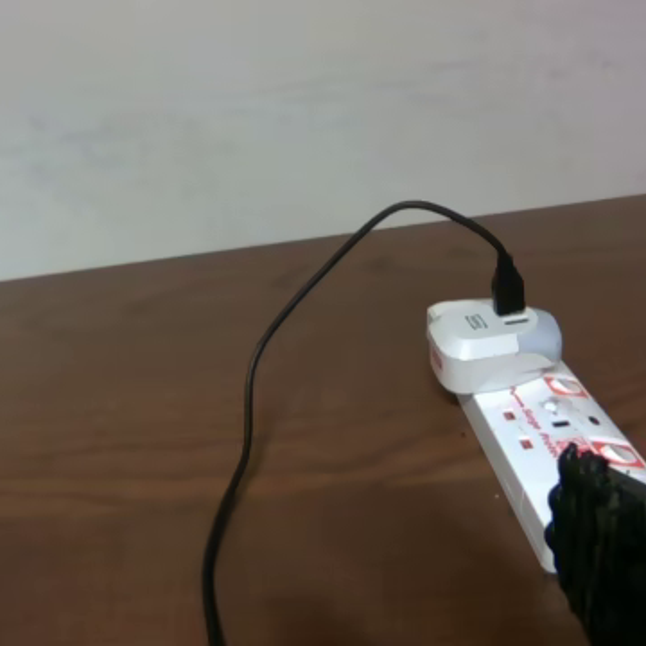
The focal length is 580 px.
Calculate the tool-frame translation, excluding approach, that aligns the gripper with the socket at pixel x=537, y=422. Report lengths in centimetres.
Right by 15 centimetres / down by 10 centimetres
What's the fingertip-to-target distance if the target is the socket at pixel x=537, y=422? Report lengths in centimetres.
Around 26 centimetres
